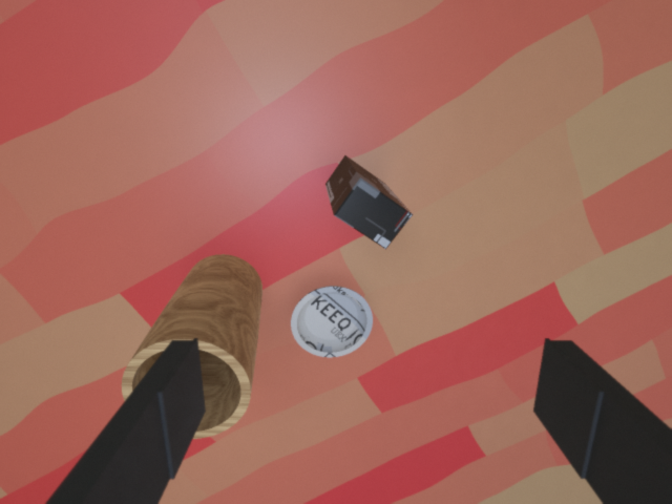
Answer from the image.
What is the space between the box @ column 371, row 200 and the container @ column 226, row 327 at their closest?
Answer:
7.4 cm
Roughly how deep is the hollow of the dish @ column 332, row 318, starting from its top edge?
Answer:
0.8 cm
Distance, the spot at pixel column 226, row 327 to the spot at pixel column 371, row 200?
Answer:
9.4 cm
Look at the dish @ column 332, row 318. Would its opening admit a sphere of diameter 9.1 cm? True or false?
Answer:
false
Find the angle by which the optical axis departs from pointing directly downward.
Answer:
23°
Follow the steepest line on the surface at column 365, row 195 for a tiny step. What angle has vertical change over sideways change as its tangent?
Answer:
0°
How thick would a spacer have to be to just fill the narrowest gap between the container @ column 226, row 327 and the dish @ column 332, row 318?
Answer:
2.3 cm
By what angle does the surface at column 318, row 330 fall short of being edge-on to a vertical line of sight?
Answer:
89°
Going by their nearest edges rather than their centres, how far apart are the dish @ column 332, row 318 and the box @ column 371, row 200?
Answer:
5.4 cm
